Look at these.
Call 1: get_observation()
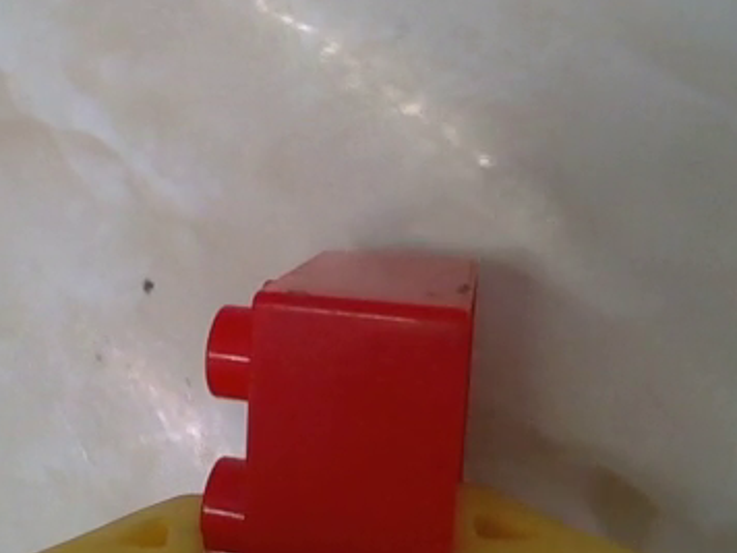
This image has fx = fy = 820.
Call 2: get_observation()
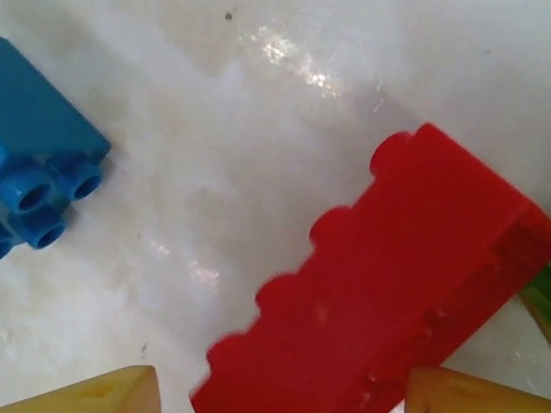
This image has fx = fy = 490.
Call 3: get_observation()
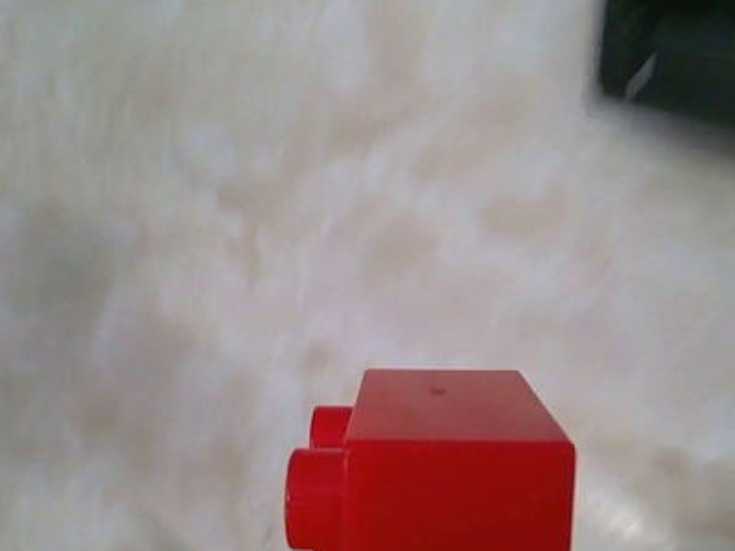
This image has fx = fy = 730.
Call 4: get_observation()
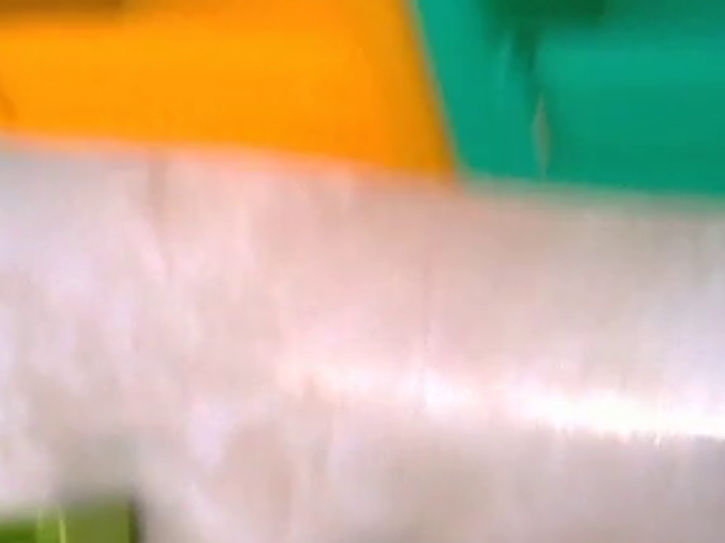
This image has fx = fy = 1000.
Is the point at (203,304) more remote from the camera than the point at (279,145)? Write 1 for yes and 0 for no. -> 1
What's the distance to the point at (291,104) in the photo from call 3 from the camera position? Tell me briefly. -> 13.0 inches.
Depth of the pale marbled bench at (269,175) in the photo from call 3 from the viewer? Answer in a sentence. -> The depth is 12.7 inches.
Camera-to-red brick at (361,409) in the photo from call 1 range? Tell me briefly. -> Depth: 2.9 inches.
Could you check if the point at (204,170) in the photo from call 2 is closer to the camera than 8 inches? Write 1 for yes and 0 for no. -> 1
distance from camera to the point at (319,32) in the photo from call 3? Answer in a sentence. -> The point at (319,32) in the photo from call 3 sits about 13.2 inches away.
